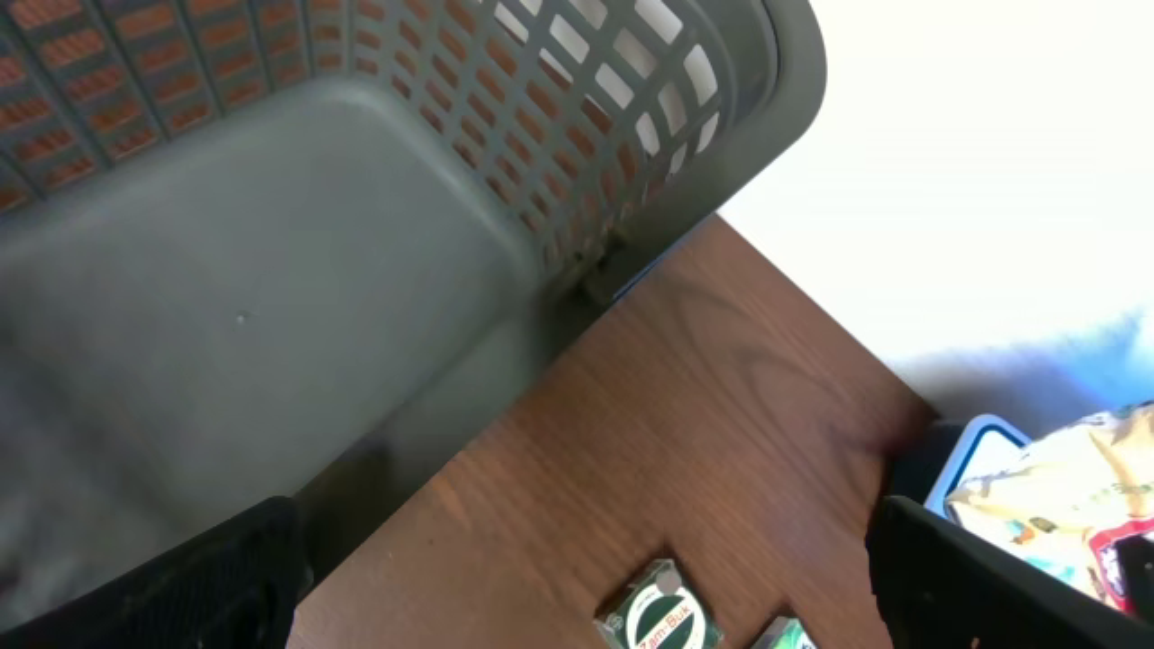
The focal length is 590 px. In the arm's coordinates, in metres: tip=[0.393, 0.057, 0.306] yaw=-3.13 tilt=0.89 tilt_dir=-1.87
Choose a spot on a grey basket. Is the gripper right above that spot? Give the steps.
Grey basket: at (294, 271)
Where the gripper would land: (401, 550)
Gap right in the image ≈ -0.087 m
Gap up in the image ≈ 0.162 m
Image right, in the arm's axes = (cos(yaw), sin(yaw)) = (cos(-3.13), sin(-3.13)) = (-1.000, -0.012)
Image up, in the arm's axes = (-sin(yaw), cos(yaw)) = (0.012, -1.000)
Move = gap right · image right + gap up · image up = -0.087 · (-1.000, -0.012) + 0.162 · (0.012, -1.000) = (0.089, -0.161) m
New position = tip + move = (0.393, 0.057) + (0.089, -0.161) = (0.482, -0.104) m
Length of the move = √(0.089² + (-0.161)²) = 0.184 m
Lined up (within 0.02 m)? 0.184 ≥ 0.02, so no
